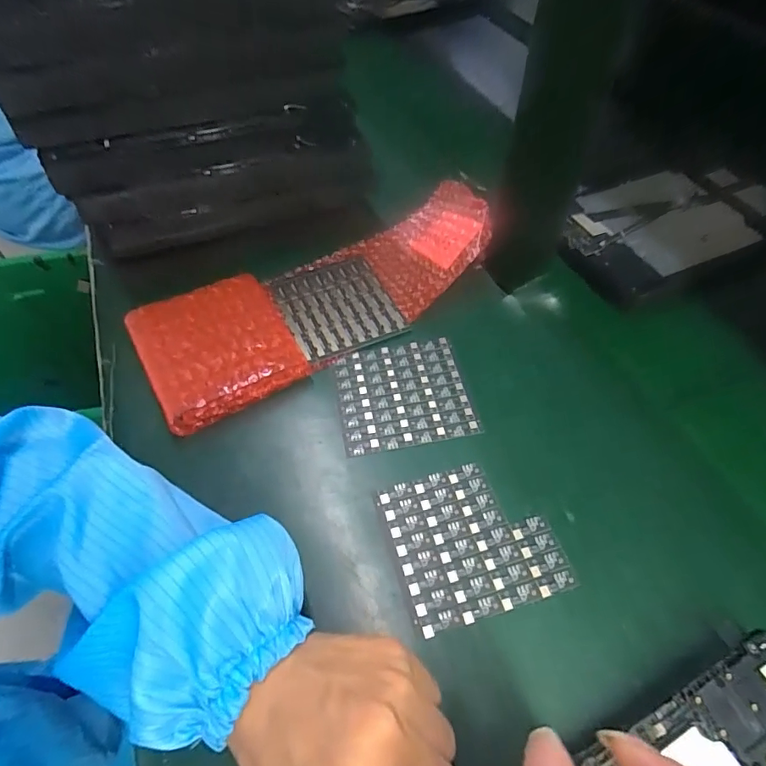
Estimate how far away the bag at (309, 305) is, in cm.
42.1
